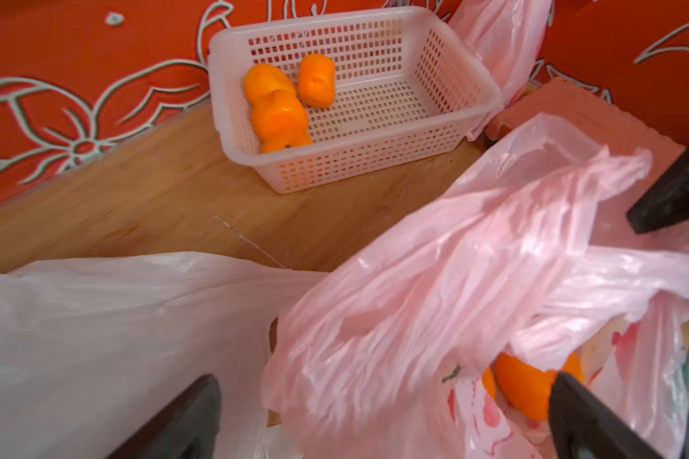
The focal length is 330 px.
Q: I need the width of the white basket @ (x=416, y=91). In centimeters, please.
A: Probably around 35.0 cm.
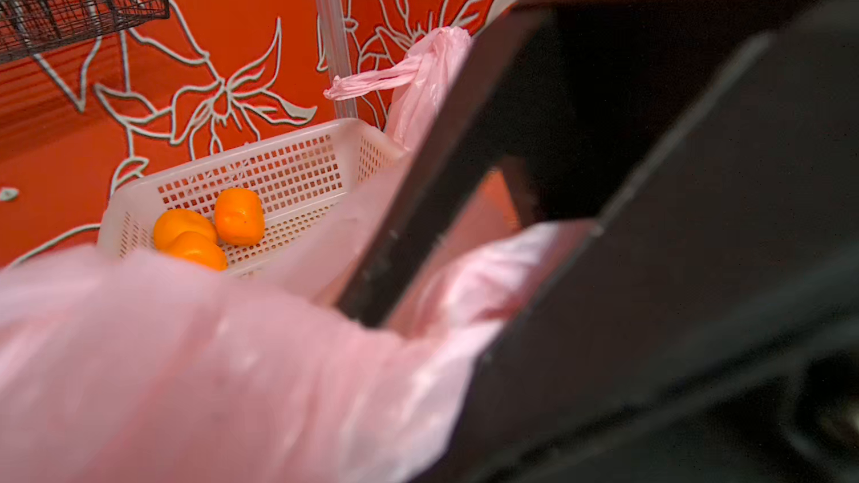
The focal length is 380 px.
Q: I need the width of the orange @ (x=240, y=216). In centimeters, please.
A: Probably around 6.1 cm.
